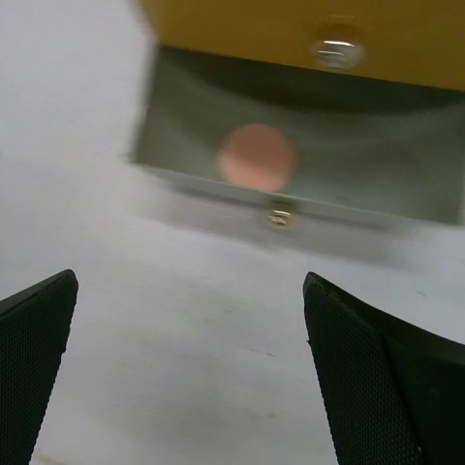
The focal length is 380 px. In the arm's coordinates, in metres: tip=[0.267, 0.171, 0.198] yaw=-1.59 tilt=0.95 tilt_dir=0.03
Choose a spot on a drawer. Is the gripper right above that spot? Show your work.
Drawer: pixel (447, 44)
Spot straight below the gripper: (212, 269)
Error right in the picture ≈ 0.120 m
Error up in the picture ≈ 0.112 m
Picture right, in the arm's axes = (cos(yaw), sin(yaw)) = (cos(-1.59), sin(-1.59)) = (-0.019, -1.000)
Picture up, in the arm's axes = (-sin(yaw), cos(yaw)) = (1.000, -0.019)
Move = error right × picture right + error up × picture up = 0.120 × (-0.019, -1.000) + 0.112 × (1.000, -0.019) = (0.110, -0.122) m
Goal = tip + move = (0.267, 0.171) + (0.110, -0.122) = (0.377, 0.049) m
Distance to move = √(0.110² + (-0.122)²) = 0.164 m
Lined up (within 0.02 m)? 0.164 ≥ 0.02, so no
